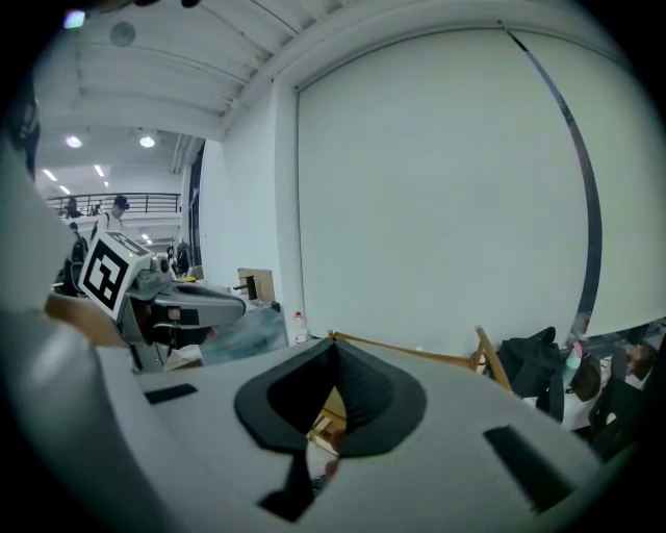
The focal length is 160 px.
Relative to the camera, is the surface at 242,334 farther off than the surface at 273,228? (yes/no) no
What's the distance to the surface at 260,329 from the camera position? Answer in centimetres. 81.9 centimetres or so.
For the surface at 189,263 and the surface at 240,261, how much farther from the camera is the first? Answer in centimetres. My estimate is 222.9 centimetres.
